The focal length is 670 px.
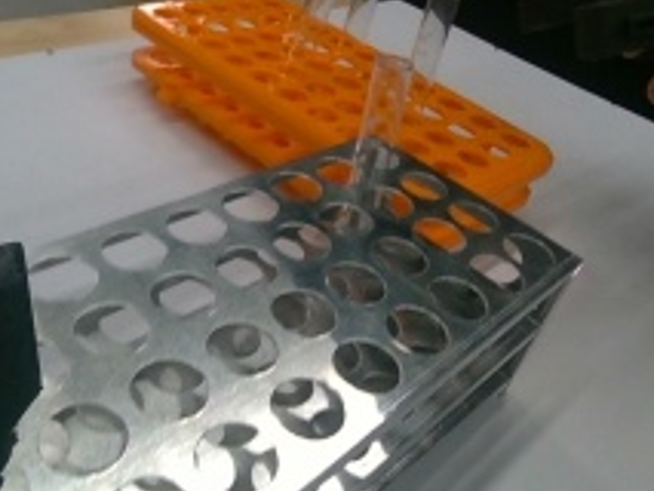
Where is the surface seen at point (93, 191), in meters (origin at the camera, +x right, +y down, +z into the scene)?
(-0.118, -0.027, 0.332)

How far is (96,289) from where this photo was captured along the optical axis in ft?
0.57

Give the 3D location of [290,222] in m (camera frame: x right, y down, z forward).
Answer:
(-0.012, -0.008, 0.219)

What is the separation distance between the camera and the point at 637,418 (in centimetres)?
29.3

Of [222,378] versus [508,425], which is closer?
[222,378]

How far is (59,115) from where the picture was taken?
1.253 feet

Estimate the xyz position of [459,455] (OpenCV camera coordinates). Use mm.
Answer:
(50, 80, 254)

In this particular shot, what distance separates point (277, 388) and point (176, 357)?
0.03 m

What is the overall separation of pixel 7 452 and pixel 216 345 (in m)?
0.09

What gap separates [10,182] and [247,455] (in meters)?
0.24

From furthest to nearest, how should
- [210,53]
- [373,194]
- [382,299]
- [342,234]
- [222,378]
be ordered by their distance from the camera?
[210,53]
[373,194]
[342,234]
[382,299]
[222,378]

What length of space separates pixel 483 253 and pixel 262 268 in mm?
80

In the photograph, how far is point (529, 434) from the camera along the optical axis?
271 millimetres

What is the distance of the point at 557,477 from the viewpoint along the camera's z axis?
257 millimetres

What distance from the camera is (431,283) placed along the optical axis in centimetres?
21.2

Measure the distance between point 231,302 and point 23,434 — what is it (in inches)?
2.55

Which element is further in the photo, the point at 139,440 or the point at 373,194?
the point at 373,194

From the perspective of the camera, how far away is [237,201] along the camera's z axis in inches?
9.19

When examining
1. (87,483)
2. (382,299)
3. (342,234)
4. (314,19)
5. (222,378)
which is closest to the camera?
(87,483)

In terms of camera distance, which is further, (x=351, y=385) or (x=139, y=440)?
(x=351, y=385)

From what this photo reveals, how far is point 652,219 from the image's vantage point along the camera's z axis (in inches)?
17.49

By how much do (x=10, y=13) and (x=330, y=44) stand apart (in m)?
1.41

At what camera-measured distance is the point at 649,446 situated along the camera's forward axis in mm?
281
